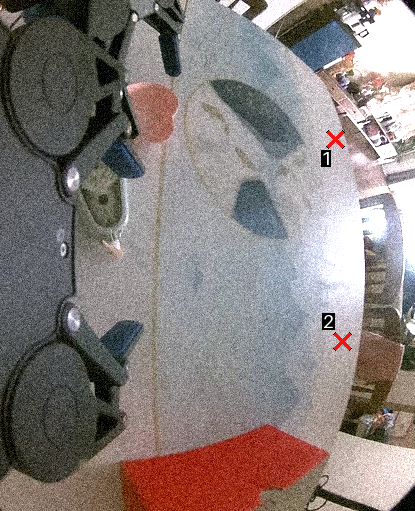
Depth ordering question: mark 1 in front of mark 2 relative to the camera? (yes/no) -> no
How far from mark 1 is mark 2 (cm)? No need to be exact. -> about 42 centimeters
